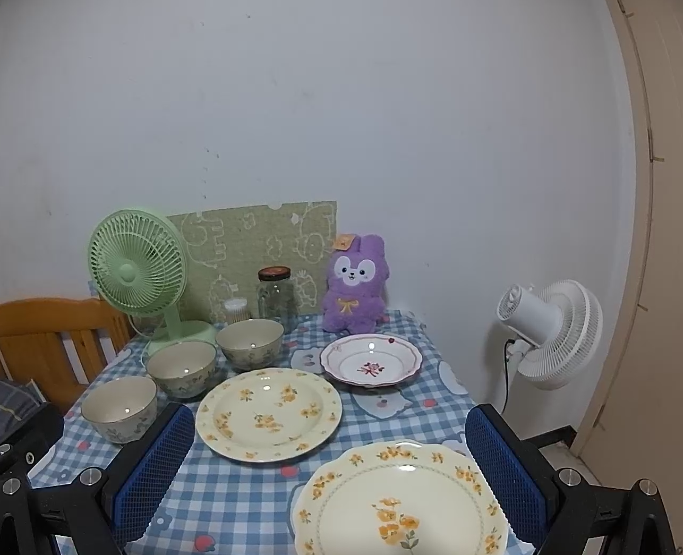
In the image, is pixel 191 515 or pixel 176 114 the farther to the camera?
pixel 176 114

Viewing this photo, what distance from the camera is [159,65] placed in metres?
0.58

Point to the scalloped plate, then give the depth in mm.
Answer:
[401,524], 260 mm

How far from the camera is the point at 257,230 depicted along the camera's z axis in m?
0.74

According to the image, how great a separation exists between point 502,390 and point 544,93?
99.4cm

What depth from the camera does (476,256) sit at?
82.9cm

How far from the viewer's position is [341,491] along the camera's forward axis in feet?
0.98

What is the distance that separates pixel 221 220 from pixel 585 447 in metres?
1.61

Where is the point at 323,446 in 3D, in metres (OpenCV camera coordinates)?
(-0.023, 0.219, 0.384)

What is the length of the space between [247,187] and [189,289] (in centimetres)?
28.8

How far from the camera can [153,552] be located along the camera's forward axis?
20.7cm

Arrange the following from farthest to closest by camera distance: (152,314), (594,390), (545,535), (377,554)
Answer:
(594,390)
(152,314)
(377,554)
(545,535)

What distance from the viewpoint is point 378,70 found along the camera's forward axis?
666 mm

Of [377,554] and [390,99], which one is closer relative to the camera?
[377,554]

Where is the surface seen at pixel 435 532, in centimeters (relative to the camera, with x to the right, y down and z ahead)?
(9.9, 25.1, 24.5)

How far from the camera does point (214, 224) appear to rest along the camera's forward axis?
72.5cm

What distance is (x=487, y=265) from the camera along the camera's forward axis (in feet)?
2.76

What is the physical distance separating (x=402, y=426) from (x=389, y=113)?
660 millimetres

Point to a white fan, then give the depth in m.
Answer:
(553, 331), 0.671 m
